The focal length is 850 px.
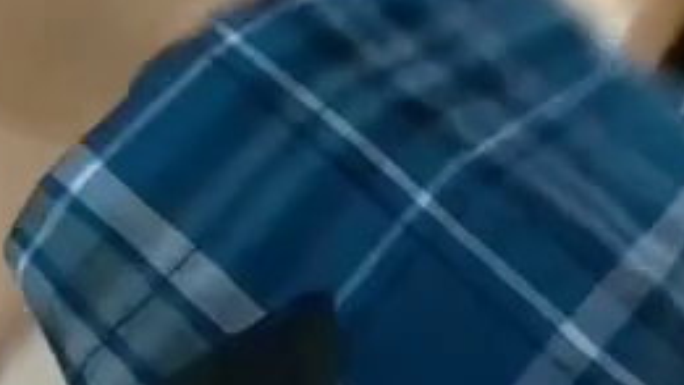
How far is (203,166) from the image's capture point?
123mm

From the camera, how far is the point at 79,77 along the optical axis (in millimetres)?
206

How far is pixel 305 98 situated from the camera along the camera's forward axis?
0.123m

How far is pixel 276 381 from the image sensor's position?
8.8 cm

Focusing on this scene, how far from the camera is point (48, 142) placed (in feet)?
0.688

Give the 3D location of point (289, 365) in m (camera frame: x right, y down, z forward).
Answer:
(-0.005, 0.018, 0.091)

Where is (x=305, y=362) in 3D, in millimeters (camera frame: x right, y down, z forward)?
(-4, 19, 97)

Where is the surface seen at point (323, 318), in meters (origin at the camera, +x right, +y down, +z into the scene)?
(-0.002, 0.015, 0.105)

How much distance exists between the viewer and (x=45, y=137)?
20.9 centimetres

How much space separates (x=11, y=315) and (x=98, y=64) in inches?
2.75

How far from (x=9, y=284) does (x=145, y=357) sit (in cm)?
12.0

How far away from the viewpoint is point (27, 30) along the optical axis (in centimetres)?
19.4

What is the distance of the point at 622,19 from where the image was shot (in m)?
0.316

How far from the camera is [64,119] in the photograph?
209mm
